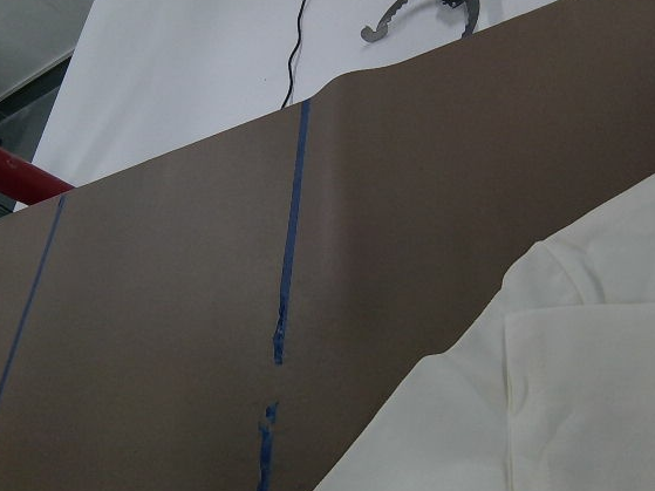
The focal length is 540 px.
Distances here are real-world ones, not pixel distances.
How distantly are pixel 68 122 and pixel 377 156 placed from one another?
2.863 ft

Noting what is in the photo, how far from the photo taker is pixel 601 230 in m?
0.314

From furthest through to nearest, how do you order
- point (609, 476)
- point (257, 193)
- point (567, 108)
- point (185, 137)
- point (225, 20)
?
point (225, 20) > point (185, 137) > point (257, 193) > point (567, 108) > point (609, 476)

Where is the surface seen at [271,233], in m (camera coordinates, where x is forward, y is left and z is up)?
(0.474, 0.049, 0.010)

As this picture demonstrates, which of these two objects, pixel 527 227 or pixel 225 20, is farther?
pixel 225 20

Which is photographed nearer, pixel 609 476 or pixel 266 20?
pixel 609 476

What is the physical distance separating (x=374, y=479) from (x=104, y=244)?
17.01 inches

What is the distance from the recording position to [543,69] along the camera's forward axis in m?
0.382

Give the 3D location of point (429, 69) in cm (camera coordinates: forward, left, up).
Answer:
(44.6, -8.4, 14.6)

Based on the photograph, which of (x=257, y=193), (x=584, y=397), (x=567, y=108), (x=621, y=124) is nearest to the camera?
(x=584, y=397)

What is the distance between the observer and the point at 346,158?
0.459 metres

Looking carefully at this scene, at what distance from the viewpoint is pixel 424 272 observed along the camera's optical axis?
371 mm

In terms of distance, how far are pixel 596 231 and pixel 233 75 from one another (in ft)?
2.072

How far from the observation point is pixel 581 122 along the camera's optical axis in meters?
0.350

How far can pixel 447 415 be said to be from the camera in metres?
0.321

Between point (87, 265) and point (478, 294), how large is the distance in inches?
18.41

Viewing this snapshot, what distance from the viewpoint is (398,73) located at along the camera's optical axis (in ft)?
1.526

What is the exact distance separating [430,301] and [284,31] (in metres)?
0.566

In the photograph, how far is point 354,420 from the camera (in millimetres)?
358

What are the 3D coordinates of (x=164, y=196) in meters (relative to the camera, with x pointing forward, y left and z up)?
(0.593, 0.177, 0.053)

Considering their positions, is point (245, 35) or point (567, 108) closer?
point (567, 108)

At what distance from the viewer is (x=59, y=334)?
60.3cm

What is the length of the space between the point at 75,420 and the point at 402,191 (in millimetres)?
381
